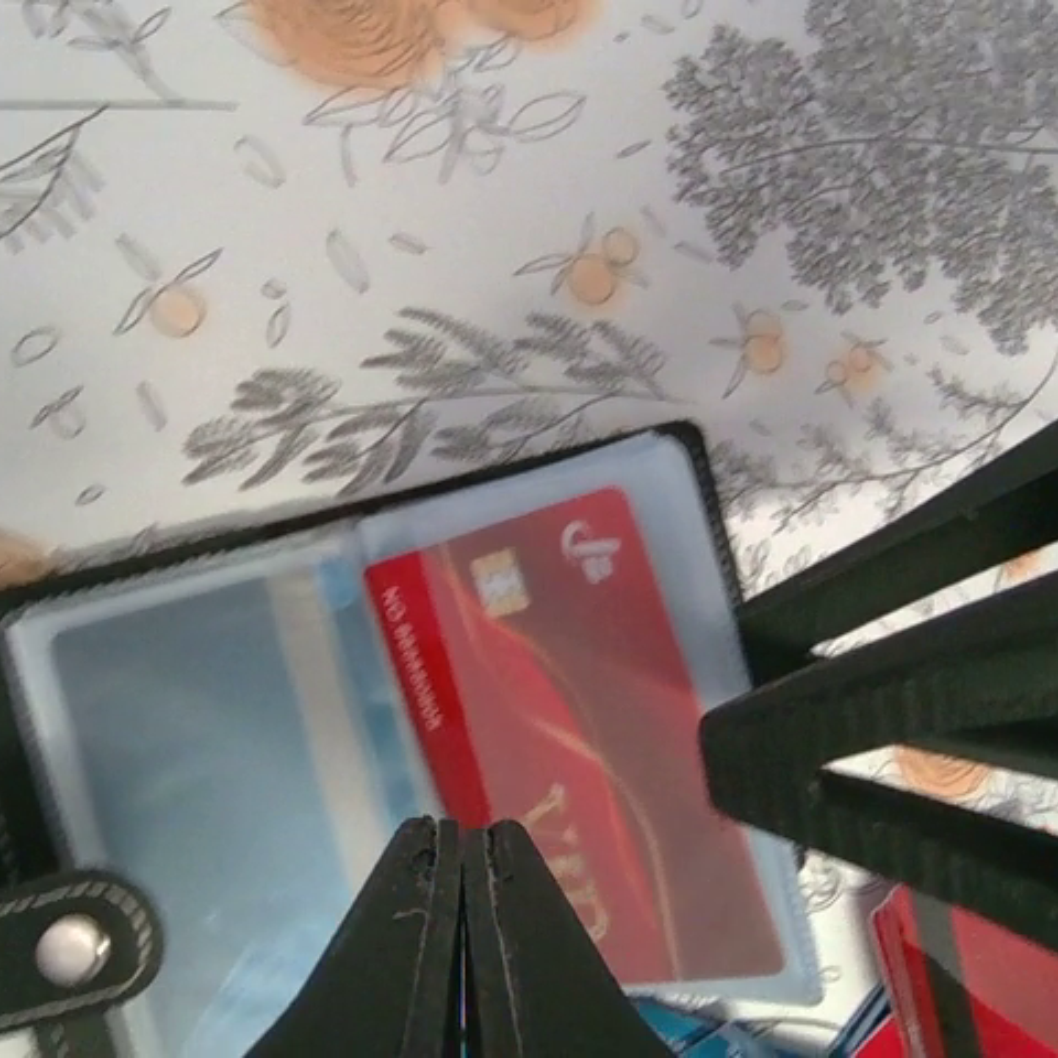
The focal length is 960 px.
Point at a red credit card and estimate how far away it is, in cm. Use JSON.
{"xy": [538, 662], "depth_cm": 18.6}
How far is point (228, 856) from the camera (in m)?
0.167
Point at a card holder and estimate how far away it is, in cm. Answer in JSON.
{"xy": [20, 887], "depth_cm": 13.9}
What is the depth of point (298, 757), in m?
0.172
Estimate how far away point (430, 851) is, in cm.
8.3
